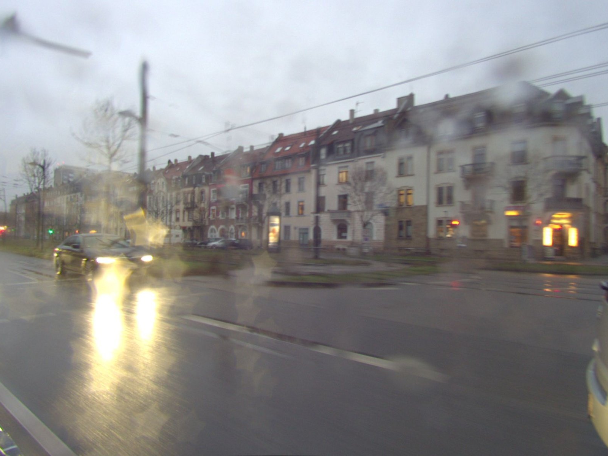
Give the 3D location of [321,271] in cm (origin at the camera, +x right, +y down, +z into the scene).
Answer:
(61, 157, 1396)

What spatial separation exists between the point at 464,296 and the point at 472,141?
33597mm

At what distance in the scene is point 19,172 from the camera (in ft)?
91.6

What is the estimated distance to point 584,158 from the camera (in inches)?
1456

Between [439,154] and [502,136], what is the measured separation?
19.6 feet

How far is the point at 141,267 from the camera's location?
11.7m

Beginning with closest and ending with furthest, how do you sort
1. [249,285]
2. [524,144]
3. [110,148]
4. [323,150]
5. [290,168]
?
1. [249,285]
2. [110,148]
3. [524,144]
4. [323,150]
5. [290,168]

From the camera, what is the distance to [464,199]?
127 feet

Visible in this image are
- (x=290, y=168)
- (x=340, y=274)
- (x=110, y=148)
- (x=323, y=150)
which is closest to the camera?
(x=340, y=274)

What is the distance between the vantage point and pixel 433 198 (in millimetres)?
40582

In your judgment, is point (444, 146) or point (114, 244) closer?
point (114, 244)

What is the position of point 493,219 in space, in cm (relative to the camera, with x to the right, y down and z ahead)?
(1765, -81, 3679)

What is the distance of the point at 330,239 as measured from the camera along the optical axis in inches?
1934

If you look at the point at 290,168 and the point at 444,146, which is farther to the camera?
the point at 290,168

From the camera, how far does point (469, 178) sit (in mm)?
38313

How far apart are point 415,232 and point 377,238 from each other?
4.54 meters

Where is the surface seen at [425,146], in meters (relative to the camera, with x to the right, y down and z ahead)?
(12.82, -8.39, 41.15)

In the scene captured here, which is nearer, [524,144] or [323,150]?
[524,144]

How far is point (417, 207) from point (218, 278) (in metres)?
33.2

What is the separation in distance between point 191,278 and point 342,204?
125 feet

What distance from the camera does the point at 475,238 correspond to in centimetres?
3790

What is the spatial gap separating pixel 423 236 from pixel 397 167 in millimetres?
8086

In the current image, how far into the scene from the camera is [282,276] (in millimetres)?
12452
